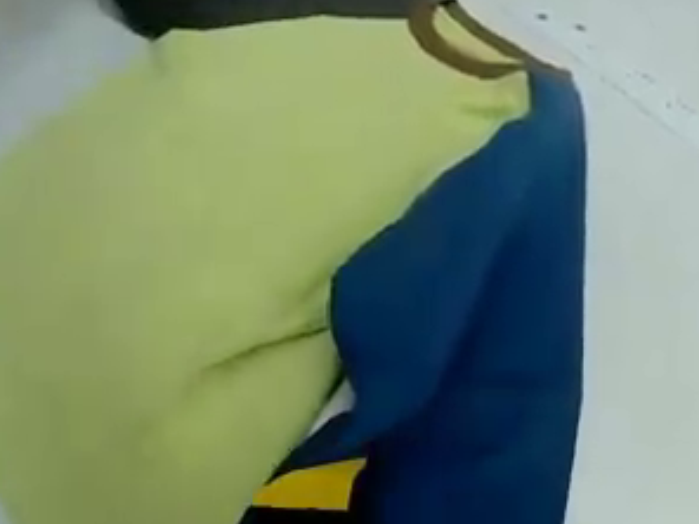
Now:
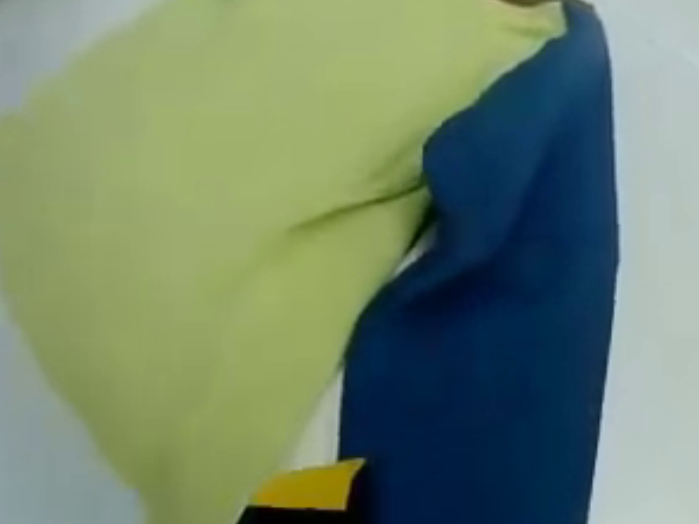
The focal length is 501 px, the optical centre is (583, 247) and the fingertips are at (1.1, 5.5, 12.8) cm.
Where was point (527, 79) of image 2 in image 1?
[478, 171]
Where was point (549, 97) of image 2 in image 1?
[506, 189]
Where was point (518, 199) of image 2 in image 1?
[463, 315]
